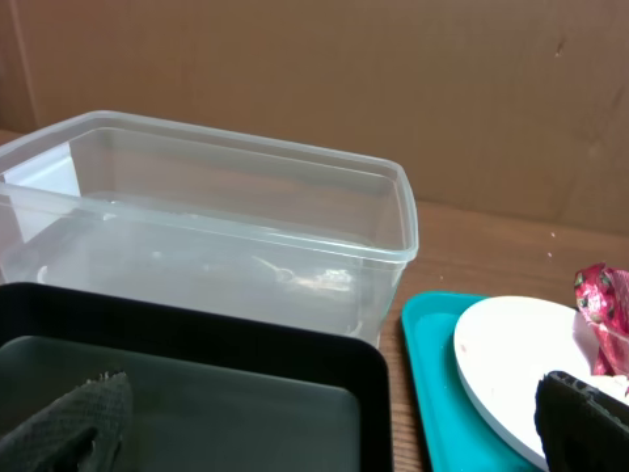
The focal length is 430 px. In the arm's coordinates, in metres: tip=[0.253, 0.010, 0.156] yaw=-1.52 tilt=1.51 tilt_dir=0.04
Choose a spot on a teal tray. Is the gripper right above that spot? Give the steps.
Teal tray: pixel (467, 447)
Going straight down, the gripper lands: below the image
Offset right in the image ~ 0.118 m
Offset up in the image ~ 0.107 m
Image right, in the arm's axes = (cos(yaw), sin(yaw)) = (cos(-1.52), sin(-1.52)) = (0.051, -0.999)
Image up, in the arm's axes = (-sin(yaw), cos(yaw)) = (0.999, 0.051)
Move = offset right * image right + offset up * image up = 0.118 * (0.051, -0.999) + 0.107 * (0.999, 0.051) = (0.113, -0.112) m
New position = tip + move = (0.253, 0.010) + (0.113, -0.112) = (0.366, -0.102) m
Distance to move = sqrt(0.113**2 + (-0.112)**2) = 0.159 m
Lined up (within 0.02 m)? 0.159 >= 0.02, so no
